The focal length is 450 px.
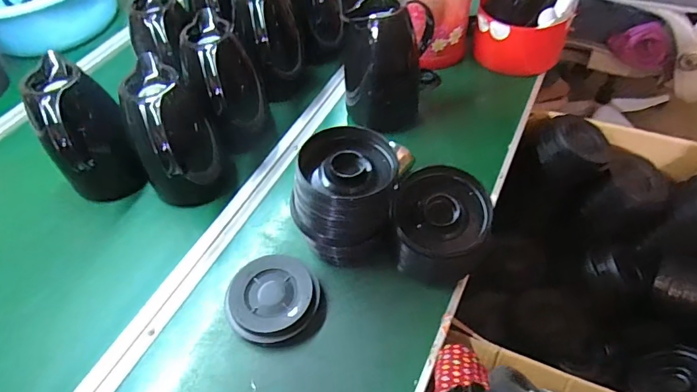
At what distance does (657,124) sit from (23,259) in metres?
2.13

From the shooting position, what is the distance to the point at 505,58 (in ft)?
2.89

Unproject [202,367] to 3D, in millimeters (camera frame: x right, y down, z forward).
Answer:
(-180, 211, 551)

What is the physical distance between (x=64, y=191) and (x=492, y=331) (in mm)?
785

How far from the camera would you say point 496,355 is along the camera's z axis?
575mm

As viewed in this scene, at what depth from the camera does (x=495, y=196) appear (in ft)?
2.29

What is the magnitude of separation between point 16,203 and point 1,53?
453mm

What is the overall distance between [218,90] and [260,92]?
12.9cm

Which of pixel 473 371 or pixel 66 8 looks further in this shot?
pixel 66 8

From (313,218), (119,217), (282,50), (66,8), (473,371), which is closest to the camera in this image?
(473,371)

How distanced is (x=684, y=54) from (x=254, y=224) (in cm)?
121.2

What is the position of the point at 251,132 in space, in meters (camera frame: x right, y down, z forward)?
(-0.166, -0.108, 0.767)

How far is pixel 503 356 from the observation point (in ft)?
1.87

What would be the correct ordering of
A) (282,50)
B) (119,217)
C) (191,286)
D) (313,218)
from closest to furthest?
(313,218), (191,286), (119,217), (282,50)

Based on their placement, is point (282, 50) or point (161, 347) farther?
point (282, 50)

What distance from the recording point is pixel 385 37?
0.70m

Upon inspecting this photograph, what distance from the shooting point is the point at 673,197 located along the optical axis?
2.528 ft

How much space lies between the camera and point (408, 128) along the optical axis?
33.23 inches

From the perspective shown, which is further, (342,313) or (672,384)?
(672,384)

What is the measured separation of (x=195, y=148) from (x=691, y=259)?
2.731 ft

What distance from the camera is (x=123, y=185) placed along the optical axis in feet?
2.38

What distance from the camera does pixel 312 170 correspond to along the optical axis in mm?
554

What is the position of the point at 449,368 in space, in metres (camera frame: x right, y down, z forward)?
(0.112, 0.191, 0.495)
